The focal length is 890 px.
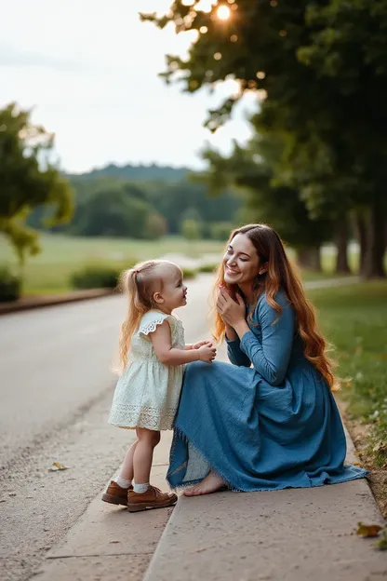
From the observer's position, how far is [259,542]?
3711 mm

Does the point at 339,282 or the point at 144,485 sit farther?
the point at 339,282

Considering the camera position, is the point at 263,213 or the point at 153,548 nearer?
the point at 153,548

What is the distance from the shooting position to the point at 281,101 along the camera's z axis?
18547 millimetres

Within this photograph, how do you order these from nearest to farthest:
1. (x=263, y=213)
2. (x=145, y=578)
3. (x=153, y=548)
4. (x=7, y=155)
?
(x=145, y=578) < (x=153, y=548) < (x=7, y=155) < (x=263, y=213)

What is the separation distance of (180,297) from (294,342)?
28.2 inches

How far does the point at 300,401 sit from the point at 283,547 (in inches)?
51.2

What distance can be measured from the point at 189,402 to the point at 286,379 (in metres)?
0.56

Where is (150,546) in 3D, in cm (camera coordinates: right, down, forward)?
(-20, 118, 414)

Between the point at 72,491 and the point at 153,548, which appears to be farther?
the point at 72,491

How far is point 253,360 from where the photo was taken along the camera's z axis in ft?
16.0

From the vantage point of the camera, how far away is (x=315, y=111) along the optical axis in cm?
1891

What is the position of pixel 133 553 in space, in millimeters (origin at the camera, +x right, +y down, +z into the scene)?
(-270, 1184, 4031)

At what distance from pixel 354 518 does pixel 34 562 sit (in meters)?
1.47

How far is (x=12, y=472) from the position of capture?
607 cm

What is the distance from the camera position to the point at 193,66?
18.4 metres

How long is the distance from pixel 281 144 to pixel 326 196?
54.0ft

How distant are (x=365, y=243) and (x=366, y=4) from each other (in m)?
35.5

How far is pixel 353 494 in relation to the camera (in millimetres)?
4375

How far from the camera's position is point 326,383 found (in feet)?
16.5

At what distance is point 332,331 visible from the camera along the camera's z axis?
14305mm

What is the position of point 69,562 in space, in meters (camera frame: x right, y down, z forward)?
(-0.54, 1.19, 3.92)

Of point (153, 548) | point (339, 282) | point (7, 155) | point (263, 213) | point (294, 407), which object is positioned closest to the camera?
point (153, 548)
